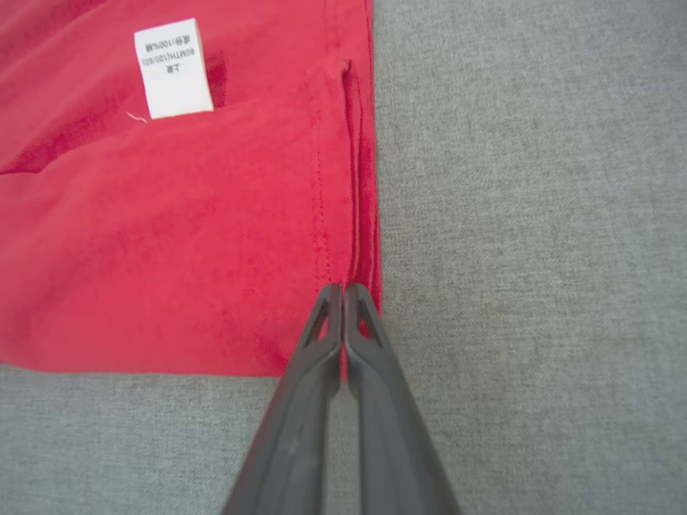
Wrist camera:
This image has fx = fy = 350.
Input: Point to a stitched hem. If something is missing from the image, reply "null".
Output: (340, 178)
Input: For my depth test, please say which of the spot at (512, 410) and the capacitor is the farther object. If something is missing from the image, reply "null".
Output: null
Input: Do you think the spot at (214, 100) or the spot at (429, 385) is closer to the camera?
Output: The spot at (429, 385).
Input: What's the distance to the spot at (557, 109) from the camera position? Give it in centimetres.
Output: Approximately 11.4 cm.
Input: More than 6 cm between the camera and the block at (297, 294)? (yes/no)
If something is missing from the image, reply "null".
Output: null
